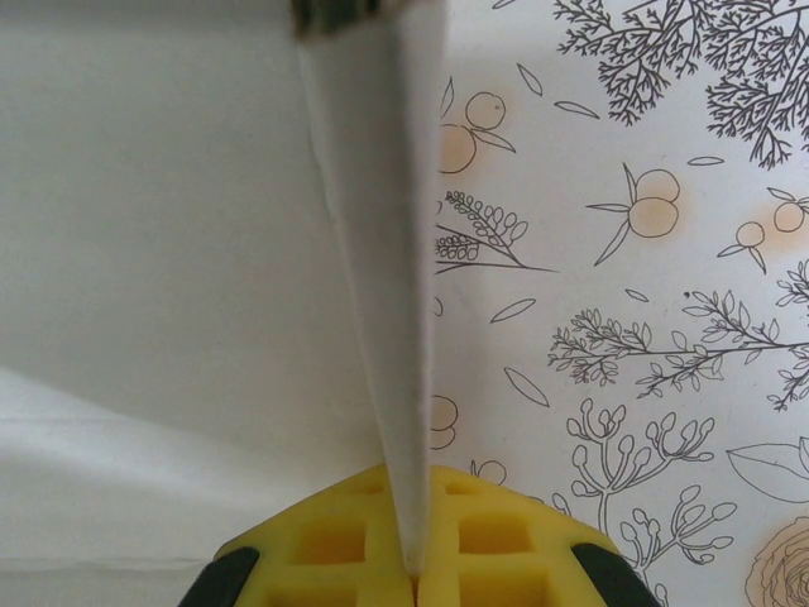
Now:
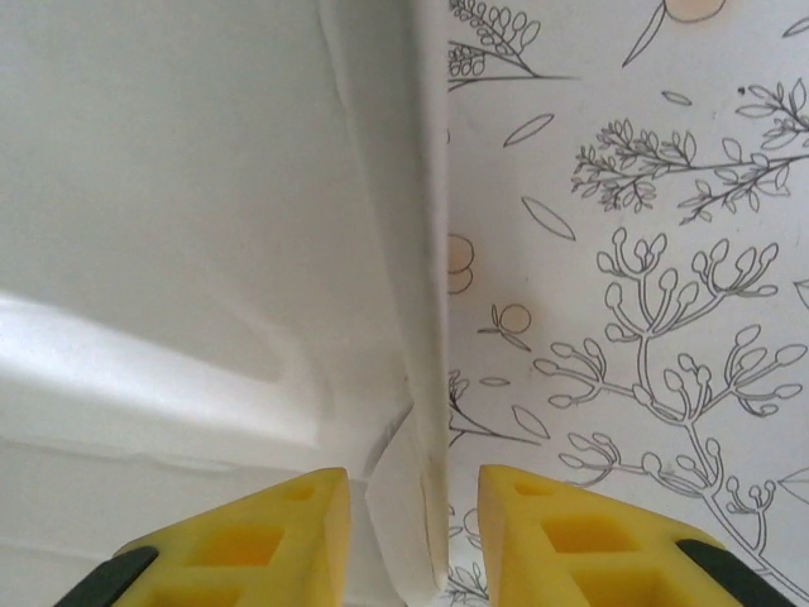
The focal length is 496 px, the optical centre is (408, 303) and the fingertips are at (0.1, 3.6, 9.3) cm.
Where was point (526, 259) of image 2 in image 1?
[505, 421]
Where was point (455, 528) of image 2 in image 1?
out of view
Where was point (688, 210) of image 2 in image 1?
[644, 387]
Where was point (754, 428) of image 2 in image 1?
[694, 574]
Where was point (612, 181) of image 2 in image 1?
[582, 359]
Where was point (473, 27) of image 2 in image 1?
[470, 219]
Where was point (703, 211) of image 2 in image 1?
[656, 388]
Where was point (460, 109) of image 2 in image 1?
[455, 287]
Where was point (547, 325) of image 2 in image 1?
[521, 480]
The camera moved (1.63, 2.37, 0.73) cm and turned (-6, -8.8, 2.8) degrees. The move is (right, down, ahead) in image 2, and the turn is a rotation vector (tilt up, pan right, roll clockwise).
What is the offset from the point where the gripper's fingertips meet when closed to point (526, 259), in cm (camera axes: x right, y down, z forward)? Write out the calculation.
Match in image 1: (505, 421)
Lens distortion: small
Corrected for the turn = (505, 421) rotated by (6, 8.8, -2.8) degrees = (589, 364)
Parallax in y = 364 − 259 = 105 px
Pixels from centre = 364 − 303 = 61 px
Depth = (focal length × move down − pixels from centre × move ahead) / parallax = (496 × 2.37 − 61 × 0.73) / 105 = (1175.52 − 44.53) / 105 = 1130.99 / 105 = 10.8 cm
Right of the camera = (x − centre x) × depth / focal length = (526 − 408) × 10.8 / 496 = 2.6 cm
Down from the camera = (y − centre y) × depth / focal length = (259 − 303) × 10.8 / 496 = -1.0 cm
Offset = (right, down, depth) − fingertips = (2.6, -1.0, 10.8) − (0.1, 3.6, 9.3) = (2.5, -4.6, 1.5) cm
Between the fingers? no
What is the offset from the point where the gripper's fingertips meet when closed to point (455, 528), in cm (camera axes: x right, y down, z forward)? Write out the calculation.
Match in image 1: out of view, so can't triangulate
Estimated depth ≈ 12.7 cm
Right of the camera = (x − centre x) × depth / focal length = (455 − 408) × 12.7 / 496 = 1.2 cm
Down from the camera = (y − centre y) × depth / focal length = (528 − 303) × 12.7 / 496 = 5.8 cm
Offset = (right, down, depth) − fingertips = (1.2, 5.8, 12.7) − (0.1, 3.6, 9.3) = (1.1, 2.2, 3.4) cm
Between the fingers? no
